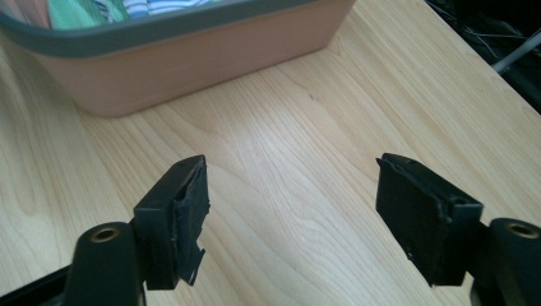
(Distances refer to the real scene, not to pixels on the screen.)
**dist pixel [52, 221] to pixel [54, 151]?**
5.0 cm

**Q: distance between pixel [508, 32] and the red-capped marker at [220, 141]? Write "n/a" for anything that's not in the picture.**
n/a

